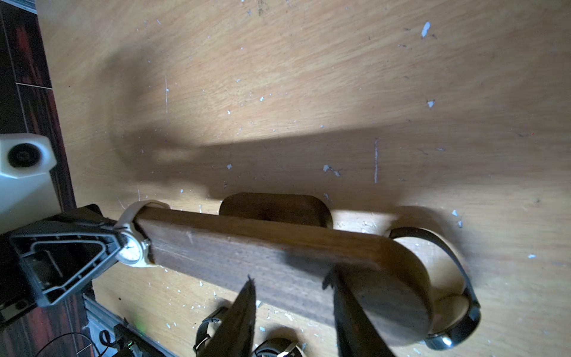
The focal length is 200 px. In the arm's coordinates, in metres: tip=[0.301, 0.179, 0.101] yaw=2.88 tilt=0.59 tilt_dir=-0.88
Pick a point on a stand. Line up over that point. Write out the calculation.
Stand: at (277, 247)
Where the gripper would land: (297, 281)
Offset right in the picture ≈ -0.010 m
Offset up in the picture ≈ 0.017 m
Picture right, in the arm's axes = (cos(yaw), sin(yaw)) = (cos(2.88), sin(2.88)) = (-0.966, 0.259)
Picture up, in the arm's axes = (-sin(yaw), cos(yaw)) = (-0.259, -0.966)
Move = offset right × picture right + offset up × picture up = -0.010 × (-0.966, 0.259) + 0.017 × (-0.259, -0.966) = (0.005, -0.019) m
Goal = tip + move = (0.301, 0.179) + (0.005, -0.019) = (0.306, 0.160) m
Length of the move = √(0.005² + (-0.019)²) = 0.01965 m
Lined up before the move (within 0.02 m)? 0.01965 < 0.02, so yes
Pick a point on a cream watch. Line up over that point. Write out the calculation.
Cream watch: at (133, 247)
Where the gripper would land: (297, 281)
Offset right in the picture ≈ -0.152 m
Offset up in the picture ≈ -0.016 m, after correcting for the viewing angle (in raw pixels, the point is above the landing spot)
Picture right, in the arm's axes = (cos(yaw), sin(yaw)) = (cos(2.88), sin(2.88)) = (-0.966, 0.259)
Picture up, in the arm's axes = (-sin(yaw), cos(yaw)) = (-0.259, -0.966)
Move = offset right × picture right + offset up × picture up = -0.152 × (-0.966, 0.259) + (-0.016) × (-0.259, -0.966) = (0.151, -0.024) m
Goal = tip + move = (0.301, 0.179) + (0.151, -0.024) = (0.452, 0.155) m
Length of the move = √(0.151² + (-0.024)²) = 0.153 m
Lined up before the move (within 0.02 m)? 0.153 ≥ 0.02, so no
